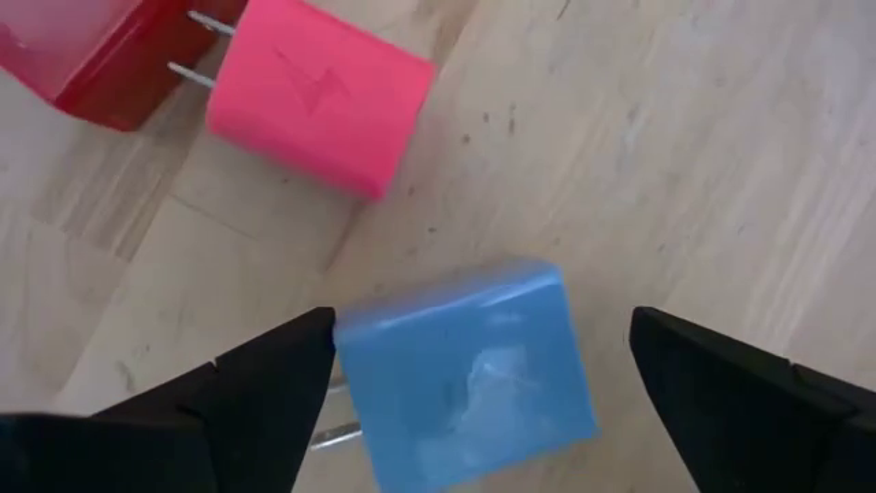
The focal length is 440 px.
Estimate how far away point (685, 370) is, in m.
0.09
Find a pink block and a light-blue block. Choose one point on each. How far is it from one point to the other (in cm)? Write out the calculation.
Pink block: at (320, 93), depth: about 8.5 cm
Light-blue block: at (466, 373), depth: about 9.8 cm
Difference across the image: about 6.5 cm
Depth difference = 9.8 - 8.5 = 1.3 cm
Distance = sqrt(difference across the image^2 + depth difference^2) = sqrt(6.5^2 + 1.3^2) = 6.6 cm
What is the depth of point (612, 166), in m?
0.13
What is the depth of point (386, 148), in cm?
8.8
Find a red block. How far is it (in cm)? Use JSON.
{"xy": [74, 55], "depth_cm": 8.4}
